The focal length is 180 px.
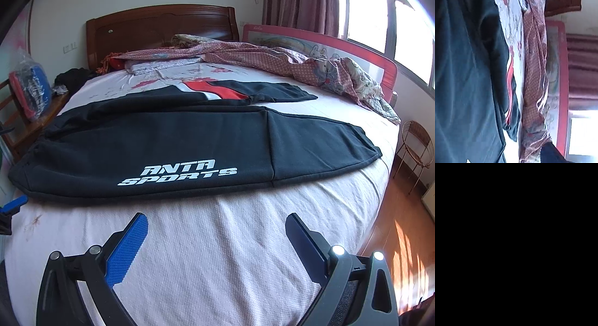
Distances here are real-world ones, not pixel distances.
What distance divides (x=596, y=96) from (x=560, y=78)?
73.5 centimetres

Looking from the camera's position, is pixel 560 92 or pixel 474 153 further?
pixel 560 92

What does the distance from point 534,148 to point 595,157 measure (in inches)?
61.32

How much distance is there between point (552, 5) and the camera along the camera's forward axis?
6.909 feet

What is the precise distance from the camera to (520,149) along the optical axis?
0.904m

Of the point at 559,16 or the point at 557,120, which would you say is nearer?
the point at 557,120

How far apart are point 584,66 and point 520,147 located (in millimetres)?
1947

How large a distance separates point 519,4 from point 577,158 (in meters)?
2.033

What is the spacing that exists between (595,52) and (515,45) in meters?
2.236

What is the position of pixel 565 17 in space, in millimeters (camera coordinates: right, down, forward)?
(750, -915, 2389)

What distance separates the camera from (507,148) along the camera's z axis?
601 mm

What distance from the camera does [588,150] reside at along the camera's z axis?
84.05 inches

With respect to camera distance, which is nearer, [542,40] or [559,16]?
[542,40]

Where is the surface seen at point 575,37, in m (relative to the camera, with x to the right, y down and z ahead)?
(0.980, -0.701, 2.682)

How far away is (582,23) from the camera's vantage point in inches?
96.92

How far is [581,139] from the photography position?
2.221 metres

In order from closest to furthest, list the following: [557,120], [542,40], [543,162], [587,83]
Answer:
[543,162], [542,40], [557,120], [587,83]

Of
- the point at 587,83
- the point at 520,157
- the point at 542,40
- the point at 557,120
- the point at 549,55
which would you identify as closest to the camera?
the point at 520,157

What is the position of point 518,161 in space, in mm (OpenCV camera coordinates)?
(28, 417, 874)

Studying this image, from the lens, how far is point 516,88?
0.747 metres

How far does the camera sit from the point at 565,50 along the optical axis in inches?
78.67

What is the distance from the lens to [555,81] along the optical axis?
1.856m

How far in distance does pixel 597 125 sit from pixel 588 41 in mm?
1263
